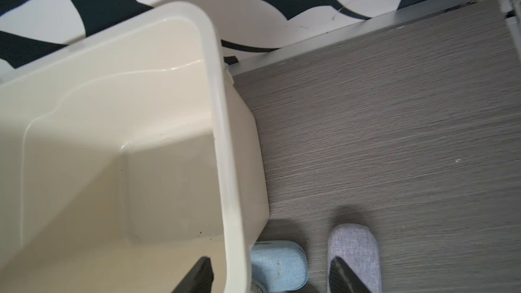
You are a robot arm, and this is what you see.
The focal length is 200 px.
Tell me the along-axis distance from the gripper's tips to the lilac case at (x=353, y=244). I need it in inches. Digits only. 4.3
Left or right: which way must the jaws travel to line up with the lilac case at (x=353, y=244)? right
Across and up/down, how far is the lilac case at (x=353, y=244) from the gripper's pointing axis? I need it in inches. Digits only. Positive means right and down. 3.6, 4.5
